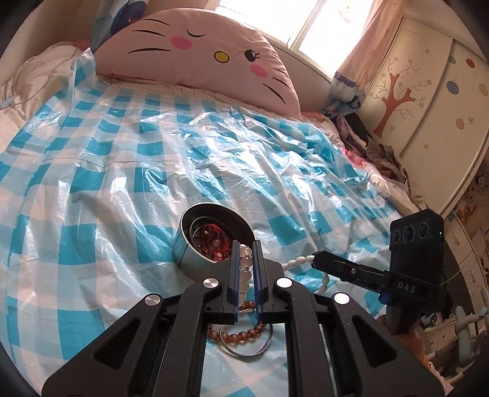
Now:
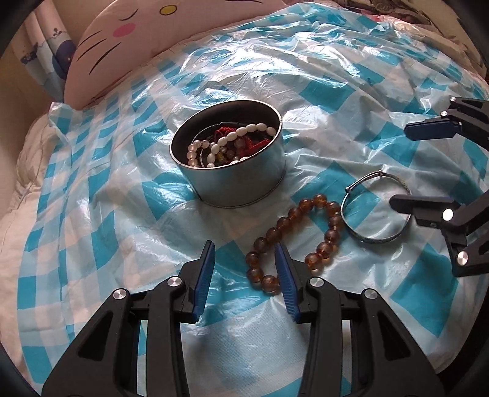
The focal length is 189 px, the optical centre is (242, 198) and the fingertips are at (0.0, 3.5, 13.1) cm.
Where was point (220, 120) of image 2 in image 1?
[214, 215]
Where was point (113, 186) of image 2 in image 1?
[106, 204]
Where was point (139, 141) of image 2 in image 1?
[140, 178]
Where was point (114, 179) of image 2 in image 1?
[108, 197]
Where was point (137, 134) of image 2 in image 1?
[140, 169]
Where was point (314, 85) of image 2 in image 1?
[281, 220]
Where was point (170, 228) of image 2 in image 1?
[150, 275]
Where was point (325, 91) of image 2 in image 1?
[286, 228]
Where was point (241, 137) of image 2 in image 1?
[220, 238]
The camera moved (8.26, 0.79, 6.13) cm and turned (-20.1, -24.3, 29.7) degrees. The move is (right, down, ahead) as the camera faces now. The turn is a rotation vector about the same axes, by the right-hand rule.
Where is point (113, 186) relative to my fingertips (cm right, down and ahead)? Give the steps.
In image 1: (106, 204)
Lens distortion: large, but it has little effect on this depth
Corrected for the turn = (106, 204) rotated by (20.1, 24.3, -29.7) degrees = (203, 181)
Disparity in x = 203 - 113 = 90 px
Pixels from centre = 203 - 242 = -39 px
Depth = (focal length · move right - pixels from centre · move ahead) / disparity = (189 · 8.26 - (-39) · 6.13) / 90 = (1561.14 - (-239.07)) / 90 = 1800.21 / 90 = 20.0 cm
Right of the camera ≈ -16.5 cm
Down from the camera ≈ -1.5 cm
From the fingertips = (right, down, depth) - fingertips = (-16.5, -1.5, 20.0) - (0.0, 3.5, 13.1) = (-16.5, -5.0, 6.9) cm
Between the fingers? no
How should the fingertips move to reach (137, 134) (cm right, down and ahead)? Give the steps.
In image 1: (140, 169)
Lens distortion: too large to triangulate
Estimated depth ≈ 24.1 cm
Right of the camera ≈ -15.9 cm
Down from the camera ≈ -9.7 cm
From the fingertips = (right, down, depth) - fingertips = (-15.9, -9.7, 24.1) - (0.0, 3.5, 13.1) = (-15.9, -13.2, 11.0) cm
Between the fingers? no
